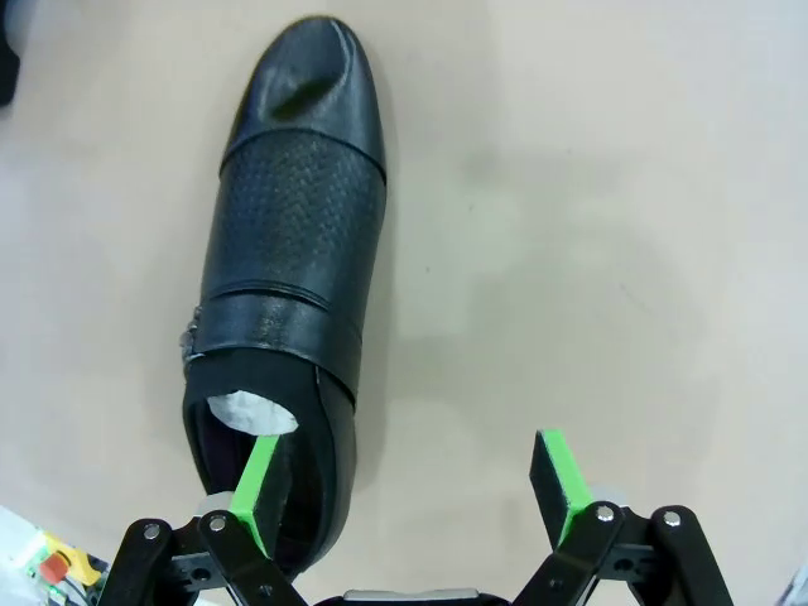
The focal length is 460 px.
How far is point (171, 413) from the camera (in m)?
0.272
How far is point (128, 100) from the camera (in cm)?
22.9
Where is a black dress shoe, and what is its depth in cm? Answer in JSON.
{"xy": [273, 333], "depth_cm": 15.8}
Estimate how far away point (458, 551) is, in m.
0.275
